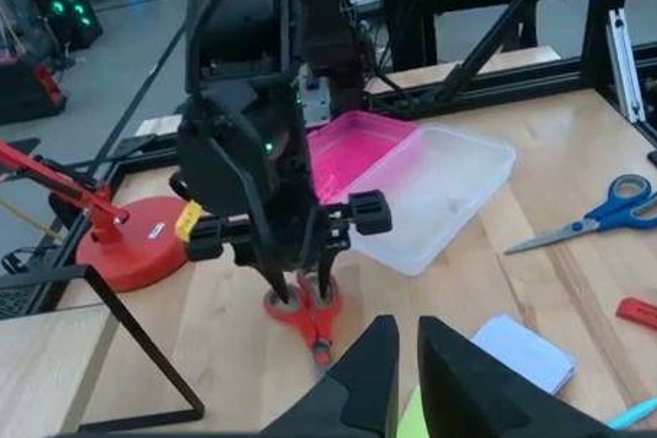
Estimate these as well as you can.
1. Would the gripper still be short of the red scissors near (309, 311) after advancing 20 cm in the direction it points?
Yes
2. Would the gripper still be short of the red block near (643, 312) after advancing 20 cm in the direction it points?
Yes
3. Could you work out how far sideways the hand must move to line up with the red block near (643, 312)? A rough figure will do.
Maybe 22 cm to the right.
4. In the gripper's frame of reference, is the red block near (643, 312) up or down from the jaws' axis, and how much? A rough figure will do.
Go 12 cm down.
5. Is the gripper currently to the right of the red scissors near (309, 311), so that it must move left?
Yes
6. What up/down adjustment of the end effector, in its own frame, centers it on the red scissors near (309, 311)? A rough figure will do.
Shift 15 cm down.
